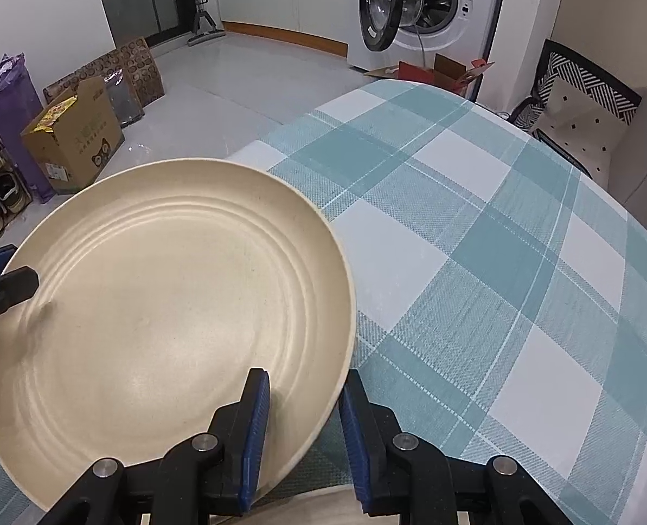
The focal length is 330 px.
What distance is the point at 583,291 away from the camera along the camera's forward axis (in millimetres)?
200

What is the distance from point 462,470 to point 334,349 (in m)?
0.07

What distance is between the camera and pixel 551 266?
212mm

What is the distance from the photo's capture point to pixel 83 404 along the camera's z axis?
0.12m

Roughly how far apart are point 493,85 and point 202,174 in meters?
1.28

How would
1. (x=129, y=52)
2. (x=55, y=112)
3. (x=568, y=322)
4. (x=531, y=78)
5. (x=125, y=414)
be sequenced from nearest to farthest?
(x=125, y=414)
(x=568, y=322)
(x=55, y=112)
(x=129, y=52)
(x=531, y=78)

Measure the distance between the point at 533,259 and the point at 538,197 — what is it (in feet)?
0.27

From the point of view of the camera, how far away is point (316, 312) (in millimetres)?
141

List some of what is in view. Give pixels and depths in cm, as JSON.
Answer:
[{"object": "large cream plate", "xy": [162, 314], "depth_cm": 14.7}, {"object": "blue-and-white checked cloth", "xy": [504, 249], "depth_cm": 21.7}]

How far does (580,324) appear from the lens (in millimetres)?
185

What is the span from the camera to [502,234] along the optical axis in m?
0.23

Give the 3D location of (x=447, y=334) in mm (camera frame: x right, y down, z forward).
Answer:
(72, 40, 179)

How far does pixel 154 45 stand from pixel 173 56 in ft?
0.65

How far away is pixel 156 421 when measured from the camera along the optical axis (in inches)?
4.69

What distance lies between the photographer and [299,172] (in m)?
0.25

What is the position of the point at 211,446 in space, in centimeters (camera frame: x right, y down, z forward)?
(-2.7, 4.4, 6.8)

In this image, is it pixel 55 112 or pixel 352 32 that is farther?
pixel 352 32

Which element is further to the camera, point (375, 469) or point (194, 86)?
point (194, 86)
